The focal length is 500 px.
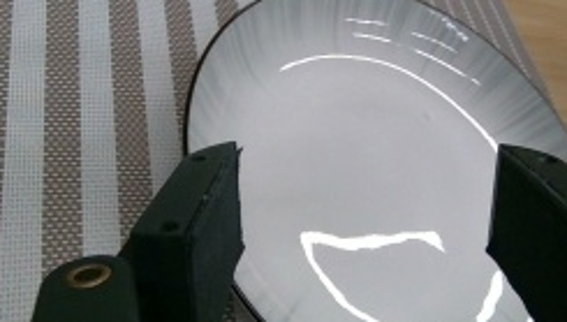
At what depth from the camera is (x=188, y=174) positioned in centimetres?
8.8

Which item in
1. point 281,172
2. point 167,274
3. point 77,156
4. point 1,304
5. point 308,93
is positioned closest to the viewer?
point 167,274

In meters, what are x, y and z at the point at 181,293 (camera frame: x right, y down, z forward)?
(-0.014, 0.019, 0.072)

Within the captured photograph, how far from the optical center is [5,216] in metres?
0.159

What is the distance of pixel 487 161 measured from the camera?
0.232m

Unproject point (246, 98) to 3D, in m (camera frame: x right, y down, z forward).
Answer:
(-0.014, -0.025, 0.200)

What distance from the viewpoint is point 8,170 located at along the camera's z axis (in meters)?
0.166

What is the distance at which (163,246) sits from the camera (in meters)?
0.071

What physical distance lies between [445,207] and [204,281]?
16.4cm

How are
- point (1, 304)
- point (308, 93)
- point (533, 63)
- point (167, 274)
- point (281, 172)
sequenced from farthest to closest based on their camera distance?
point (533, 63) > point (308, 93) > point (281, 172) > point (1, 304) > point (167, 274)

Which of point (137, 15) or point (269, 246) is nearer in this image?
point (269, 246)

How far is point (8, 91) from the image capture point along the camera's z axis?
178 mm

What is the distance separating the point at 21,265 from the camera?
0.155 metres

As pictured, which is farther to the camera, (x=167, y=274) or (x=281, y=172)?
(x=281, y=172)

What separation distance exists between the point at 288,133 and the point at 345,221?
0.043 m

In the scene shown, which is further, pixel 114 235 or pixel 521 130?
pixel 521 130

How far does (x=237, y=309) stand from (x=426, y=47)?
14.9 cm

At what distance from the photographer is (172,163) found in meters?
0.185

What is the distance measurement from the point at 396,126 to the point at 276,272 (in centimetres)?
9.3

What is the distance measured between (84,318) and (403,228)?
16.3cm

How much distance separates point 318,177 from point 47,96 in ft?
0.338

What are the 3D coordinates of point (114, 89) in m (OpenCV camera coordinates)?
(-0.062, -0.027, 0.192)

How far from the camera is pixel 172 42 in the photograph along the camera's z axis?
0.210 meters
